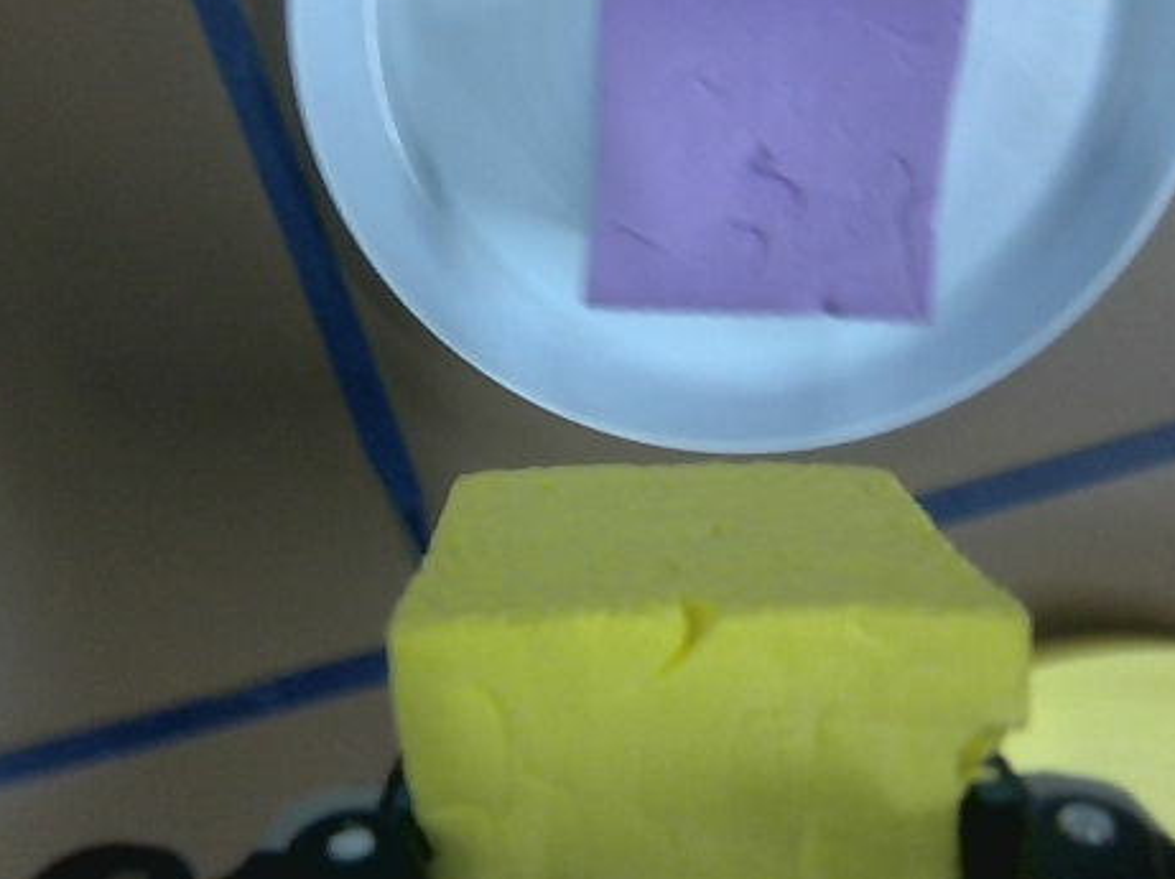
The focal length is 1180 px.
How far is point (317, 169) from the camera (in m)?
0.264
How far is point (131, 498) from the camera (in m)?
0.284
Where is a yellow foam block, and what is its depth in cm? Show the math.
Position in the image: (712, 678)
Endpoints: (393, 680), (1025, 680)
Size in pixels = 1025 - 393 = 632 px
True size ≈ 6.2 cm
Distance from the camera = focal length × true size / size in pixels = 1180 × 6.2 / 632 = 11.6 cm
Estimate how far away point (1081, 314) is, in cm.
27.0
